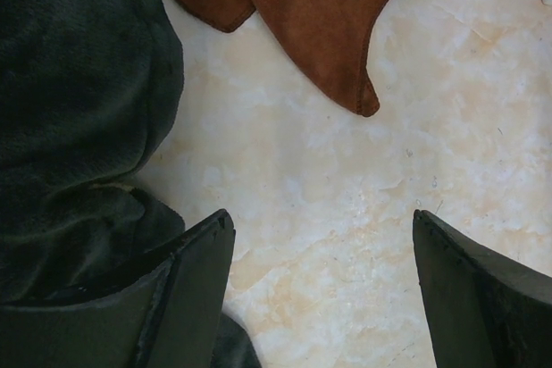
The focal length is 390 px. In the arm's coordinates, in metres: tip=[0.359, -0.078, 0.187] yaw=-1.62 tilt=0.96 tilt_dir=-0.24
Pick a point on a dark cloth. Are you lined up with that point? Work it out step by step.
Dark cloth: pixel (59, 47)
Going straight down, the gripper lands at: (266, 207)
Offset right in the picture ≈ -0.105 m
Offset up in the picture ≈ 0.070 m
Picture right, in the arm's axes = (cos(yaw), sin(yaw)) = (cos(-1.62), sin(-1.62)) = (-0.049, -0.999)
Picture up, in the arm's axes = (-sin(yaw), cos(yaw)) = (0.999, -0.049)
Move = offset right × picture right + offset up × picture up = -0.105 × (-0.049, -0.999) + 0.070 × (0.999, -0.049) = (0.075, 0.101) m
New position = tip + move = (0.359, -0.078) + (0.075, 0.101) = (0.434, 0.023) m
Distance to move = √(0.075² + 0.101²) = 0.126 m
Lined up (within 0.02 m)? 0.126 ≥ 0.02, so no
